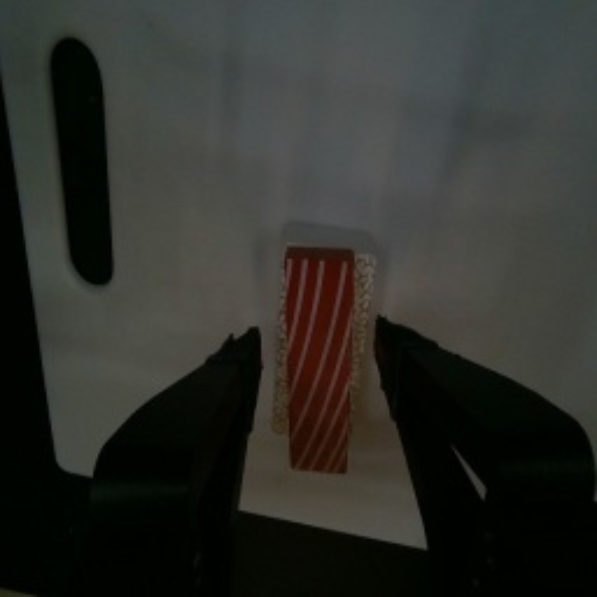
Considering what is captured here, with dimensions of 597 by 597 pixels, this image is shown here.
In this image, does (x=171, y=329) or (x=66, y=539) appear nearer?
(x=171, y=329)

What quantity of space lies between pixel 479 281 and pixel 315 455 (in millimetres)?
96

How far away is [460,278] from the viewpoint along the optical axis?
16.7 centimetres

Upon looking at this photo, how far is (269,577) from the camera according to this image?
10.19 inches

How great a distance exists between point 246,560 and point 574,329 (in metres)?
0.23

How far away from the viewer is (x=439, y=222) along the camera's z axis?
6.31 inches

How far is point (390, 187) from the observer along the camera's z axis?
15.8cm

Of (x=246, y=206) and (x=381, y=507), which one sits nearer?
(x=246, y=206)

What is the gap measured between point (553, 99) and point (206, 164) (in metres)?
0.14

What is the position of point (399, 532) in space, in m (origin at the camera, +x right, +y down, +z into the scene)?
(0.063, 0.108, 0.225)

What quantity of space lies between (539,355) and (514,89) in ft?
0.31

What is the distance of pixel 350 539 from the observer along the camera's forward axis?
9.25 inches

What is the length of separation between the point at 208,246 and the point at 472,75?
4.98 inches

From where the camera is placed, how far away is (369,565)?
9.48 inches

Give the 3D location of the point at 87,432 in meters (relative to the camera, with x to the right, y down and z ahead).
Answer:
(-0.135, 0.064, 0.234)

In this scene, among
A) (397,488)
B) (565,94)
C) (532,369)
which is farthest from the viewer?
(397,488)

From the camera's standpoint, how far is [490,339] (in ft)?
0.57

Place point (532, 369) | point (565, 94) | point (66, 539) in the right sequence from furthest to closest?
point (66, 539) > point (532, 369) > point (565, 94)

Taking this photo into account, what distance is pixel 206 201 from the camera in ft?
0.56

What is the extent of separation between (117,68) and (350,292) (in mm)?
125

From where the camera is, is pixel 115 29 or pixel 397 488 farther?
pixel 397 488

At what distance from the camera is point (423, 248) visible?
0.541ft

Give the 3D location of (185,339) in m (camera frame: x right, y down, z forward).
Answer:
(-0.061, 0.016, 0.199)
